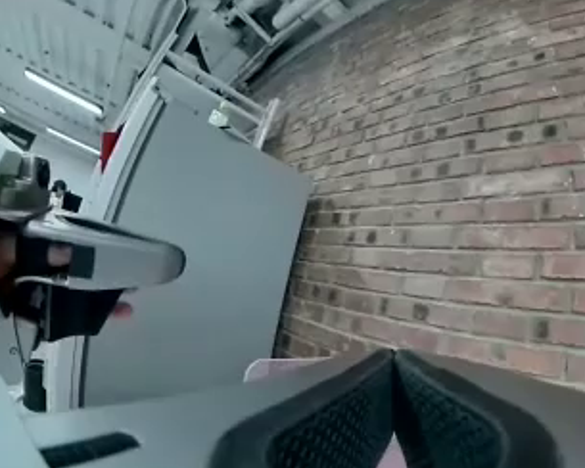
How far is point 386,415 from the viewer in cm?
9.8

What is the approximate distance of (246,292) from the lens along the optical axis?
83.4 cm

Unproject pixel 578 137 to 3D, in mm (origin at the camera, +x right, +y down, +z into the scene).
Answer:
(546, -189, 362)

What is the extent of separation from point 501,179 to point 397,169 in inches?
11.97

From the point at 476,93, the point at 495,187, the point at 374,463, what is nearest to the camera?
the point at 374,463

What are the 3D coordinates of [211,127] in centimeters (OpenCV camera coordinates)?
(-21.8, -26.7, 75.0)

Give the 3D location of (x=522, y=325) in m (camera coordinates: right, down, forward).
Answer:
(0.395, 0.179, 0.400)

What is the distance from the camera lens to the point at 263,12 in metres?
1.62

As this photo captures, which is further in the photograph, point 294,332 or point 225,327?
point 294,332

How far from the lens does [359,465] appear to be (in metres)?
0.08

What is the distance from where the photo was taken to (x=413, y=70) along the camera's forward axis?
32.05 inches

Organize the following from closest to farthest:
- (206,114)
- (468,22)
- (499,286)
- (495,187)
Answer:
(499,286)
(495,187)
(468,22)
(206,114)

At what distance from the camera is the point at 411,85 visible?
2.620ft

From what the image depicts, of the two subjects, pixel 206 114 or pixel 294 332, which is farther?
pixel 206 114

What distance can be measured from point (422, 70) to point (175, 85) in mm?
1062

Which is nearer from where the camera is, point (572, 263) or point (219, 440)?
point (219, 440)

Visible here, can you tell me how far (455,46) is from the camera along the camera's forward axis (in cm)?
68.8

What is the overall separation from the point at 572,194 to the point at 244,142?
2.625ft

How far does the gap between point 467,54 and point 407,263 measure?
25.51 inches

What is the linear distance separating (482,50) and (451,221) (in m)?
0.53

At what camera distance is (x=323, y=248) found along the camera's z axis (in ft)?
3.02

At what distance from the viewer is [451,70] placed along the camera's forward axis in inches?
26.68

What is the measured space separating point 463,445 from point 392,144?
84.2cm
